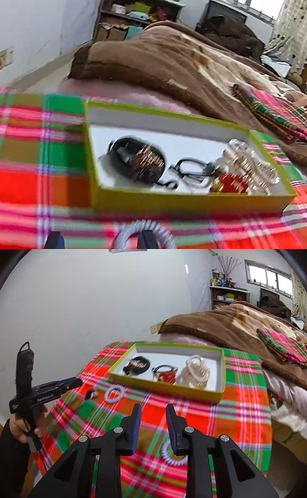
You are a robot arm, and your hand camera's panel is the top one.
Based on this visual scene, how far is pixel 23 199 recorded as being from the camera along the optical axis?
190 millimetres

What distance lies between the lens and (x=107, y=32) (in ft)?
7.336

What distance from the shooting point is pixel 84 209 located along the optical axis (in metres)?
0.207

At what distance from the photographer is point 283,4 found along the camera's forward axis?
2.223m

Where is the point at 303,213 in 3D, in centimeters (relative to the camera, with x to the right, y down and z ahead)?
(24.2, 12.1, 33.1)

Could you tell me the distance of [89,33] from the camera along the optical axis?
7.044 ft

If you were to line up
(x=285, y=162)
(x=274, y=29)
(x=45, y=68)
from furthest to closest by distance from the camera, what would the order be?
(x=274, y=29)
(x=45, y=68)
(x=285, y=162)

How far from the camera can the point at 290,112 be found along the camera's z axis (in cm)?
95.2

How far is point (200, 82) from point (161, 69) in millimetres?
164

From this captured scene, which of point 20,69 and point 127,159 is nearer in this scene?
point 127,159

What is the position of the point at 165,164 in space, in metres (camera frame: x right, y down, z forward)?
(0.013, 0.043, 0.278)

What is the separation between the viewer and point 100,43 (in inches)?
22.12

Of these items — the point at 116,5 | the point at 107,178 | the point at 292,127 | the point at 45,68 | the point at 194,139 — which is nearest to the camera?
the point at 107,178

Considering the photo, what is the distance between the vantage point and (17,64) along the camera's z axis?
1184mm

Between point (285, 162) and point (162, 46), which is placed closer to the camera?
point (285, 162)

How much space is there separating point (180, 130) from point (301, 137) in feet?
1.847

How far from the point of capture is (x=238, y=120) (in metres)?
0.660

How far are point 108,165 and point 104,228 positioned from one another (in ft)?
0.270

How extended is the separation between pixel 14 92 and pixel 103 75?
0.196 m

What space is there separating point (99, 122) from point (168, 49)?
46.7 centimetres

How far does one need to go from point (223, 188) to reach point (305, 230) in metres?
0.167

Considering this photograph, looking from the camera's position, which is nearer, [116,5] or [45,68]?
[45,68]

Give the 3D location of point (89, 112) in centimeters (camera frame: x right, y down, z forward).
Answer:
(-8.1, -1.6, 31.6)
